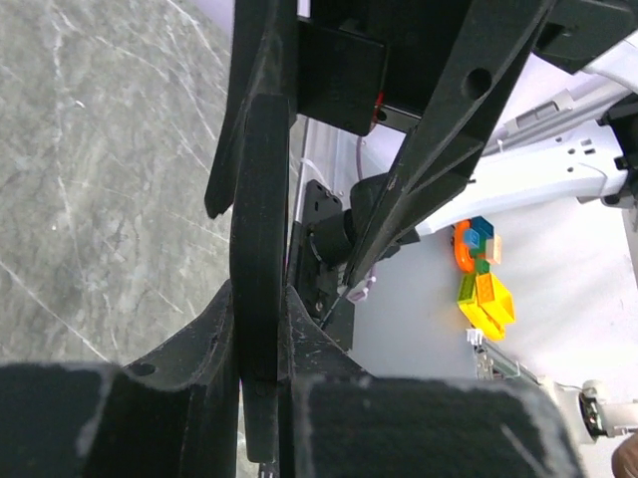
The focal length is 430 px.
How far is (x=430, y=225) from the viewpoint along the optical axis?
48.0 centimetres

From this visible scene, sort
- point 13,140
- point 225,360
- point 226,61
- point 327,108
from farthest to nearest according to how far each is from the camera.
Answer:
1. point 226,61
2. point 13,140
3. point 327,108
4. point 225,360

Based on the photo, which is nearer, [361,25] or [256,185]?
[256,185]

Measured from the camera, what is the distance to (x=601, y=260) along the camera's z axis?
139.3cm

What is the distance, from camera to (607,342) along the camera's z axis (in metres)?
1.95

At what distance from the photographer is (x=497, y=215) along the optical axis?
1207mm

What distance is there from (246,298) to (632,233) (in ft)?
2.81

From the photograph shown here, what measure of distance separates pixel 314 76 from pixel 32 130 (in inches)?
10.84

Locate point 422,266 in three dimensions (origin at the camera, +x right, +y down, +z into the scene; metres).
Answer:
(0.187, 0.050, 0.807)

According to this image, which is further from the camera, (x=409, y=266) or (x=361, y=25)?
(x=409, y=266)

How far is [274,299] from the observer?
0.10m

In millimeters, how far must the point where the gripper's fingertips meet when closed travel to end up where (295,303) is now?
30

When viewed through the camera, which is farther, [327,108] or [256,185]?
[327,108]

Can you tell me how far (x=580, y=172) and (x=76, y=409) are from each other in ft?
1.57

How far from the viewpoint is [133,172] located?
40.2 centimetres

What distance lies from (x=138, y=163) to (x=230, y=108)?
0.28m

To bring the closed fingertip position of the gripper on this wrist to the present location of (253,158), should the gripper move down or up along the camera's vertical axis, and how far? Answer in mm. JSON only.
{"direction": "up", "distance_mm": 38}

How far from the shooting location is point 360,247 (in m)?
0.16

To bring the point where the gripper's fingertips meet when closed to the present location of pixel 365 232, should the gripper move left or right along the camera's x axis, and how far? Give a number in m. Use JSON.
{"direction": "right", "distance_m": 0.035}

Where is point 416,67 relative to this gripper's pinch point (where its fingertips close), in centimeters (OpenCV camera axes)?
(5.9, -8.9, 3.3)

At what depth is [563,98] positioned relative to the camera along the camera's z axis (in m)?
0.71

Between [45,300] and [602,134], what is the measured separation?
504mm

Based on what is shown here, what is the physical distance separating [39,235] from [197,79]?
0.29 meters

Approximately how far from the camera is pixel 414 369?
0.67 m

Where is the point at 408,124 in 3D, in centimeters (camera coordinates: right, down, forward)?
(4.1, -5.4, 20.6)

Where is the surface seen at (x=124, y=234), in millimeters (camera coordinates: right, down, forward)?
(-175, -4, 372)

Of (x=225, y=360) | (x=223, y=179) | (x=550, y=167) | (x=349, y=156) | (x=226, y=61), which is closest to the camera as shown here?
(x=225, y=360)
